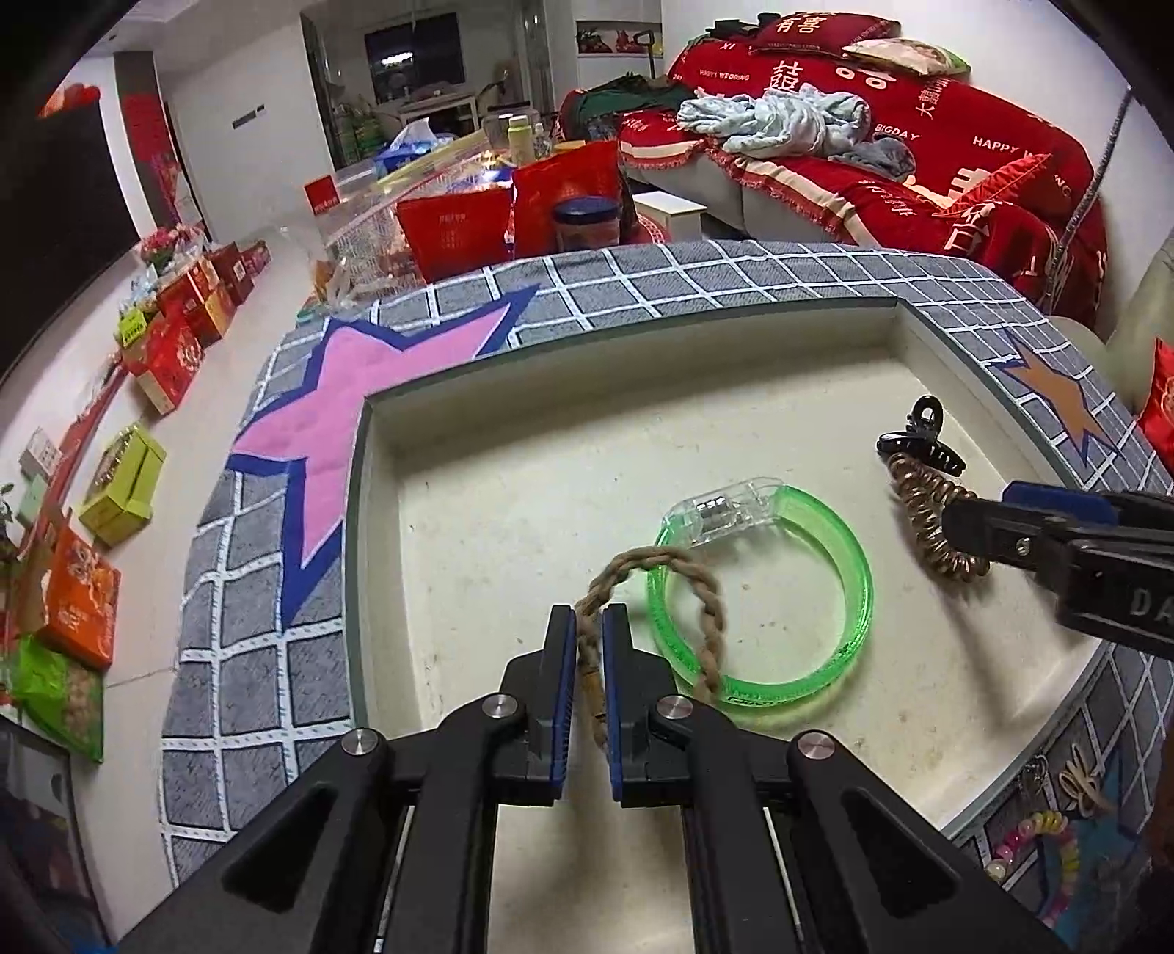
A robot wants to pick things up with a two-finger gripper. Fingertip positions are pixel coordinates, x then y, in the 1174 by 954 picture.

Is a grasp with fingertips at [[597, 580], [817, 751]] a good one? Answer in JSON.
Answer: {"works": false, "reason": "blocked"}

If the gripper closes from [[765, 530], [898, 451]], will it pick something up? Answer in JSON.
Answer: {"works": false, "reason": "slips"}

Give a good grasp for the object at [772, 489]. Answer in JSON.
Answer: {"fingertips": [[656, 513], [871, 655]]}

